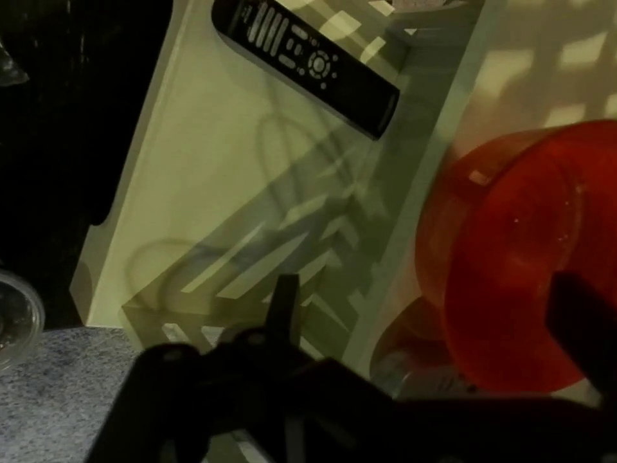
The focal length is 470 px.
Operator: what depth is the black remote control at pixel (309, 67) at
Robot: 18.4 in.
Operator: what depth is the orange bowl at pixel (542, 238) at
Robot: 9.3 in.
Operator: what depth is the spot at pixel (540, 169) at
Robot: 8.3 in.
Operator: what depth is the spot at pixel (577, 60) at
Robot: 9.2 in.
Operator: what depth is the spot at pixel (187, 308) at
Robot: 20.2 in.
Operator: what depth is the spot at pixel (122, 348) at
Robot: 41.8 in.
